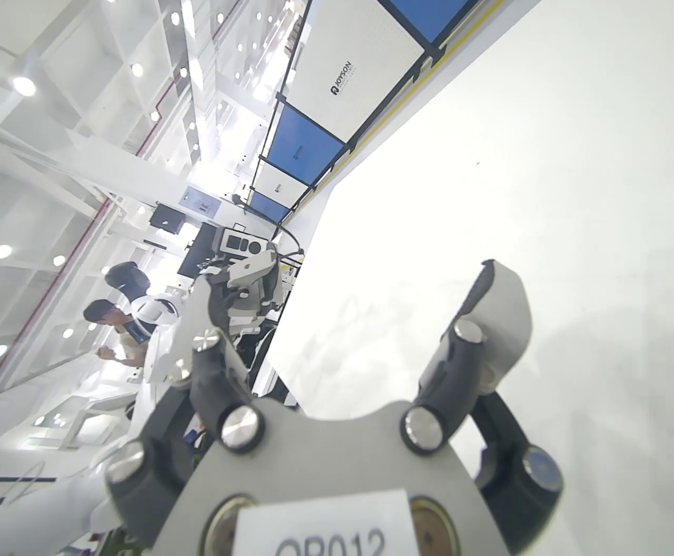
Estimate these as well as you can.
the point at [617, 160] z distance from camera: 0.16 m
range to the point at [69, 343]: 5.55 m
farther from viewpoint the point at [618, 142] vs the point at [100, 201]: The point at [100, 201]
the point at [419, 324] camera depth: 0.25 m
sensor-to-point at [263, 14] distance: 5.62 m
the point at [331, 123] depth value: 2.85 m
